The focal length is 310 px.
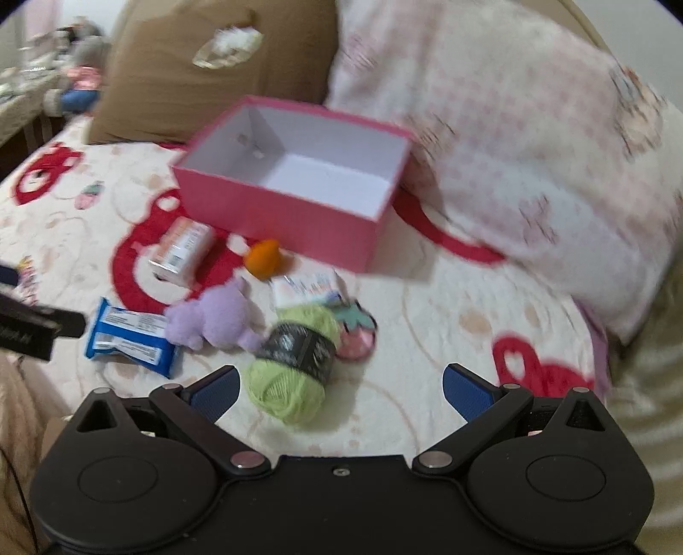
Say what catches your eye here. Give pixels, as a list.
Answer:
- empty pink cardboard box (299, 188)
- black band (299, 349)

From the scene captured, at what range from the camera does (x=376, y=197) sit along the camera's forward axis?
48.5 centimetres

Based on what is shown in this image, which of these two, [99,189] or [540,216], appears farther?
[99,189]

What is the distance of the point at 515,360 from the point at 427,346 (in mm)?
123

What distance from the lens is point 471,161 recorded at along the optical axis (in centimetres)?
40.7

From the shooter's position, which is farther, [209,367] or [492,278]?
[492,278]

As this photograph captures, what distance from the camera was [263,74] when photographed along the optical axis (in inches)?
16.98

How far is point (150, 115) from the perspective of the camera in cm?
50.5

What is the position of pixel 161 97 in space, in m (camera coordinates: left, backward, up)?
(0.368, -0.486, 0.412)

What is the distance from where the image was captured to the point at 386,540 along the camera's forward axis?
1.52 inches

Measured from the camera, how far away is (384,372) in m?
0.345

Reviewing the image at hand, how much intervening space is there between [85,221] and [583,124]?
0.813m

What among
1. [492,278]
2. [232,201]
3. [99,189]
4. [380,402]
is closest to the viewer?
[380,402]

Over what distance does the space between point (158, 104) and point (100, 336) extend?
1.625ft

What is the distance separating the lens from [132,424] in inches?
2.45

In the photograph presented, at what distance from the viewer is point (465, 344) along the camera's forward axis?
368 mm

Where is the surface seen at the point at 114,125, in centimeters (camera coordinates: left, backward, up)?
(52.8, -52.3, 40.0)

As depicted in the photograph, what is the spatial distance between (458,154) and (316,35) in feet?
1.022
